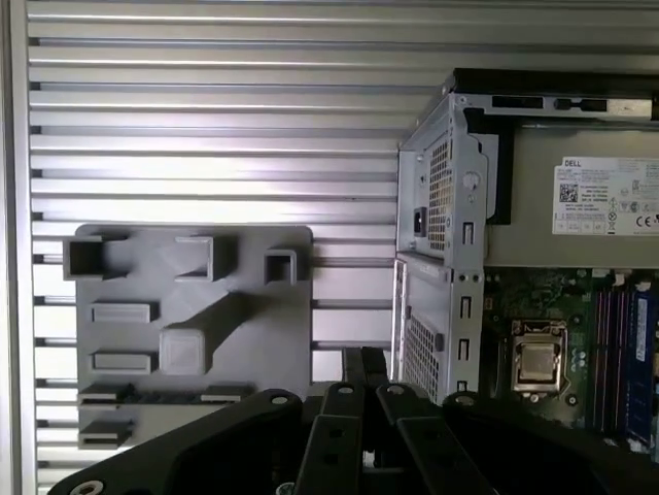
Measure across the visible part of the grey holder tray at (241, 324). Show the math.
Real size ≈ 21.5 cm
Opposite edges: (77, 336), (310, 336)
Size in the image = 310 - 77 = 233 px
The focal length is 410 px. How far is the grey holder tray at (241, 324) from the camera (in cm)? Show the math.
Distance from the camera = focal length · real size / size in the image = 410 · 21.5 / 233 = 37.8 cm
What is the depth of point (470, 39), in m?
0.365
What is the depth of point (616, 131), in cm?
22.0
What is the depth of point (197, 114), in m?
0.371
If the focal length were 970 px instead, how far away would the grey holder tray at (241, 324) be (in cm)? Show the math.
Distance from the camera = focal length · real size / size in the image = 970 · 21.5 / 233 = 89.5 cm
